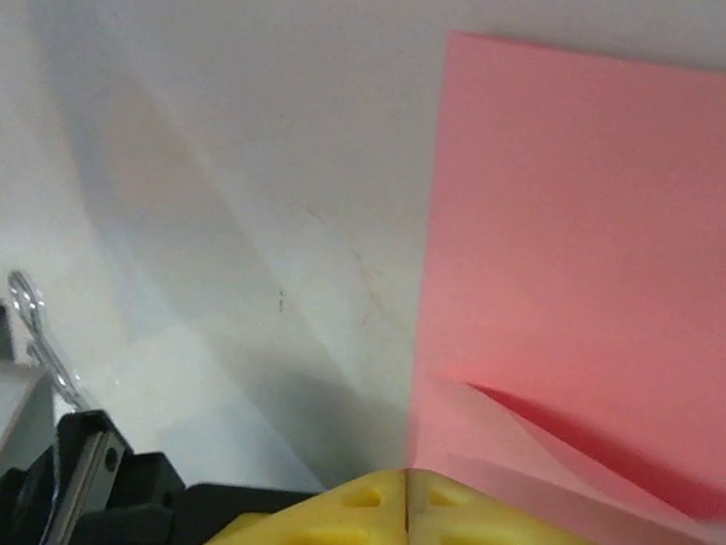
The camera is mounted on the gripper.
Query: Camera-to-surface at <518, 116> range, in centimetres? No need to be exact. Answer in JSON.
Result: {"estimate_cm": 9}
Query: how far away is the surface at <106, 418> from the camera in this shot
I need it in centimetres. No need to be exact. Answer in JSON.
Result: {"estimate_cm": 15}
Query: The surface at <648, 352> or the surface at <389, 209>: which one is farther away from the camera? Answer in JSON.
Result: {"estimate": "surface at <389, 209>"}
Query: Which is the closer of the two, the surface at <244, 32> or the surface at <109, 54>? Answer in JSON.
Result: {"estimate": "surface at <244, 32>"}
Query: From the surface at <648, 352>, how far is the surface at <109, 54>, in centimetres? No need to be exact. Answer in JSON.
Result: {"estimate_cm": 19}
Query: I'd like to know the distance between the surface at <10, 7> and the surface at <106, 418>. I need it in centimetres. No need to be exact. Answer in JSON.
Result: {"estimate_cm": 21}
